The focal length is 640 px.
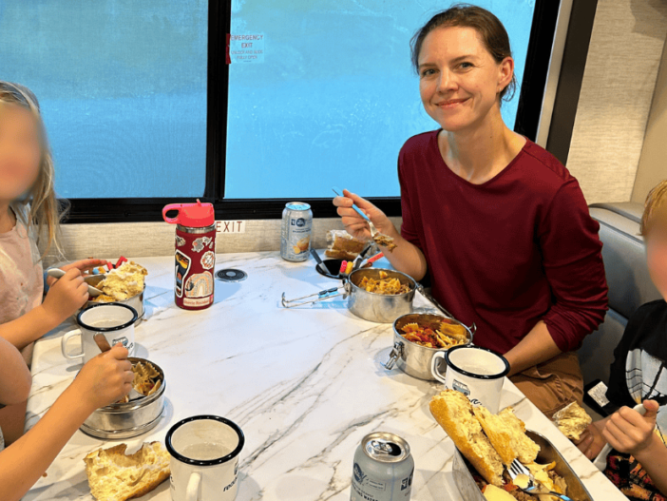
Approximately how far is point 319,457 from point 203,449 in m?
0.20

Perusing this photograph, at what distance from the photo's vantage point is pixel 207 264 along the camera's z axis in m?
1.44

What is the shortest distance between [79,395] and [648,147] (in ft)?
6.68

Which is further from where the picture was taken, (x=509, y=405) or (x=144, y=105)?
(x=144, y=105)

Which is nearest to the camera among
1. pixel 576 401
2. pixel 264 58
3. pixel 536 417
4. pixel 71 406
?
pixel 71 406

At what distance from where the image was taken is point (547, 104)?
2098 millimetres

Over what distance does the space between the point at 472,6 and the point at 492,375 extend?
3.10 ft

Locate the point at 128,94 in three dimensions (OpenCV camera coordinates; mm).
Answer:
(-590, -449, 1771)

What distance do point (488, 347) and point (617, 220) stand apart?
2.22 ft

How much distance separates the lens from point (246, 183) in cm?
200

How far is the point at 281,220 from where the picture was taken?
6.27 feet

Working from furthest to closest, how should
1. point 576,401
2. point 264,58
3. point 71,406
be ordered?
point 264,58, point 576,401, point 71,406

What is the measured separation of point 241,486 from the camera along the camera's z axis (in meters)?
0.94

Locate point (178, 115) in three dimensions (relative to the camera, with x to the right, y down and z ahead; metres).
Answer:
(-0.46, -0.40, 1.83)

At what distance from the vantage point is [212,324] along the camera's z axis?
55.2 inches

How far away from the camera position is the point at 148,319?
140 cm

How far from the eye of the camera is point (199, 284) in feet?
4.72

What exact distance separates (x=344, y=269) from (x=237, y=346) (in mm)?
471

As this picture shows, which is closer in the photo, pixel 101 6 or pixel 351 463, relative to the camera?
pixel 351 463

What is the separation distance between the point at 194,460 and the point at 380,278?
2.61 feet

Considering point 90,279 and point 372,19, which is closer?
point 90,279

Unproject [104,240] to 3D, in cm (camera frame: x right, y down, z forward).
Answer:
(-67, -3, 180)

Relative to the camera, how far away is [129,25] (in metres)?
1.71
